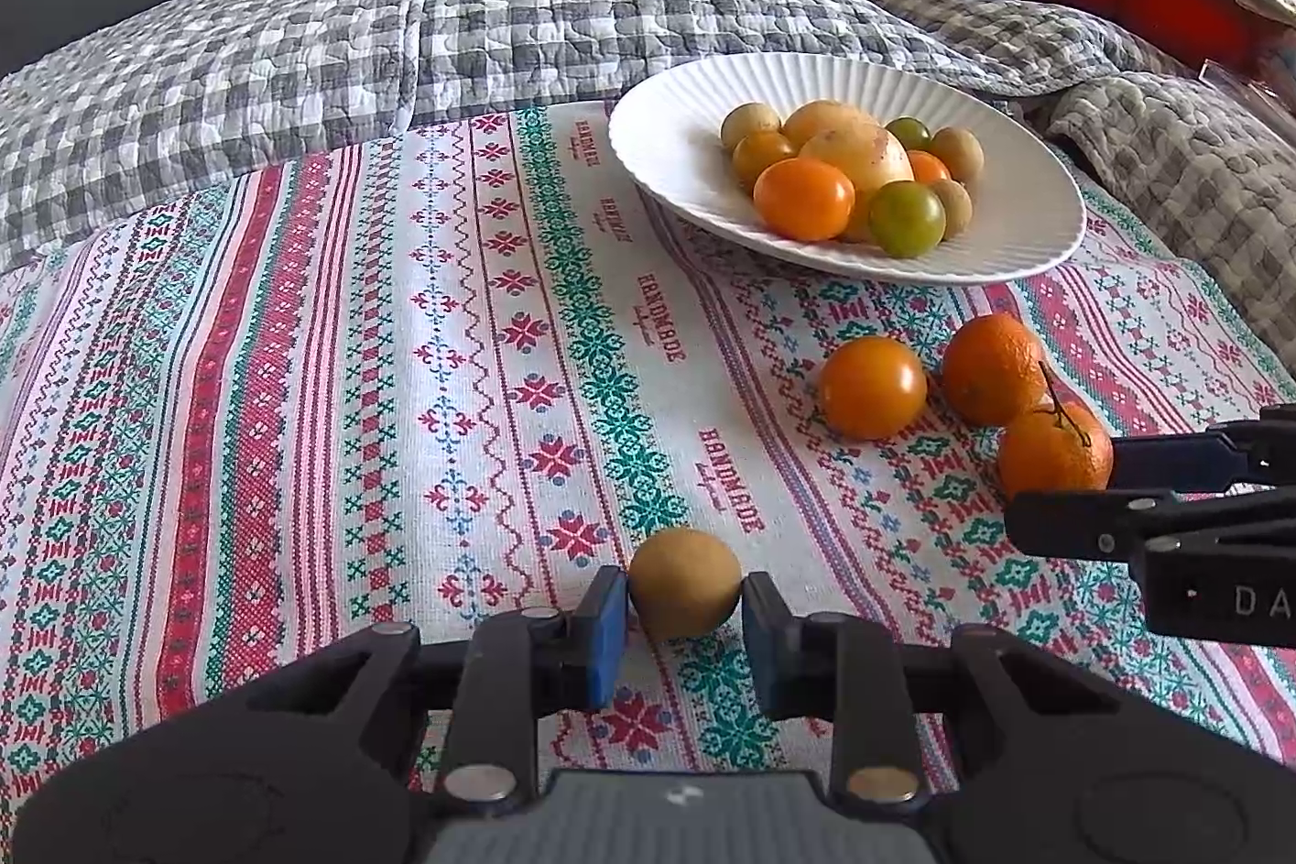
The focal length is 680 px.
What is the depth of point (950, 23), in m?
0.443
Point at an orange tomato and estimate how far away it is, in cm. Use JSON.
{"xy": [872, 388], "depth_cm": 20.3}
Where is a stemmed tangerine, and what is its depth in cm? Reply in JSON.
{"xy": [1055, 450], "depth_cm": 18.0}
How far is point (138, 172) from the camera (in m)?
0.279
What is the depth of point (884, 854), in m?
0.051
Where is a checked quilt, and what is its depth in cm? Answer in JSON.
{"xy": [336, 40], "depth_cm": 30.8}
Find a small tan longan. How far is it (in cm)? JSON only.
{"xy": [686, 581], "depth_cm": 14.6}
